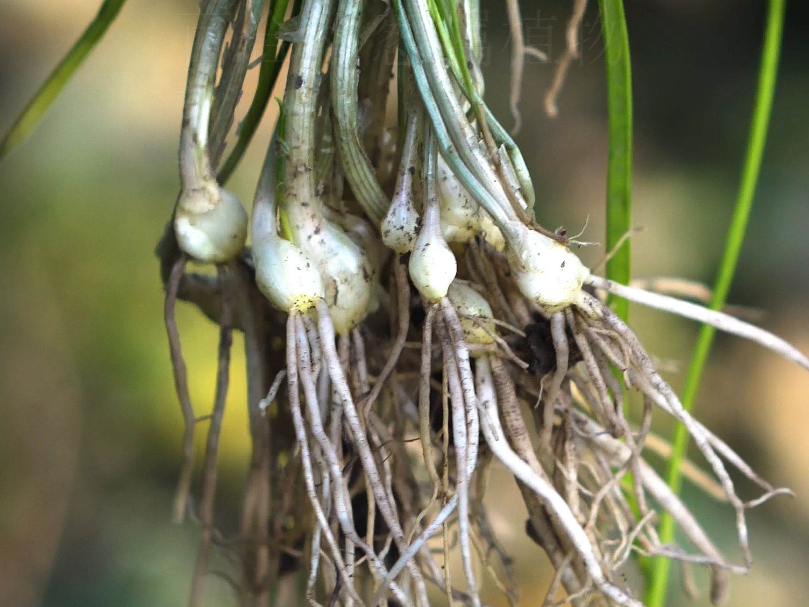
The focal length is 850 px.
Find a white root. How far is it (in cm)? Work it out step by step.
Location: (365, 446)
Edges: (316, 306), (422, 606)
Size in the image = √((422 − 316)² + (606 − 306)²) = 318 px
Physical size ≈ 5.2 cm
Depth = focal length × physical size / size in the image = 850 × 5.2 / 318 = 13.9 cm
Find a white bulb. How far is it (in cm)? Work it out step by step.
Location: (341, 273)
Edges: (322, 220), (358, 322)
Size in the image = √((358 − 322)² + (322 − 220)²) = 108 px
Physical size ≈ 1.8 cm
Depth = focal length × physical size / size in the image = 850 × 1.8 / 108 = 14.2 cm
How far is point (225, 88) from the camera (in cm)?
14.6
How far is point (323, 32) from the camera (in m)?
0.137
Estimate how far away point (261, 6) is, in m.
0.140
